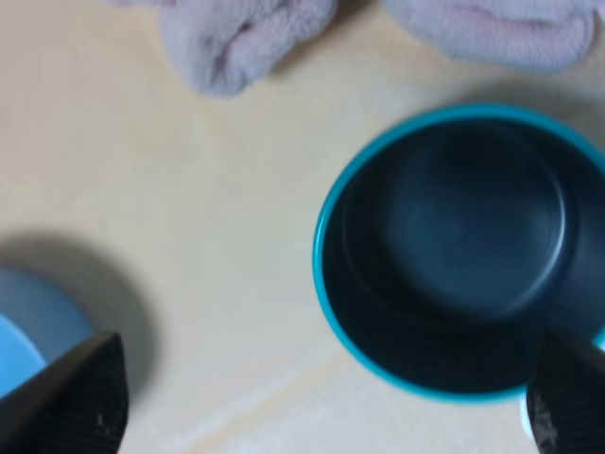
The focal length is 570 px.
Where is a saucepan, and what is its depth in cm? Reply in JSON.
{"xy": [463, 246], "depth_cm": 26.4}
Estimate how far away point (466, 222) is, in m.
0.26
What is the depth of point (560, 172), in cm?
24.8
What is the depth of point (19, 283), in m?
0.28
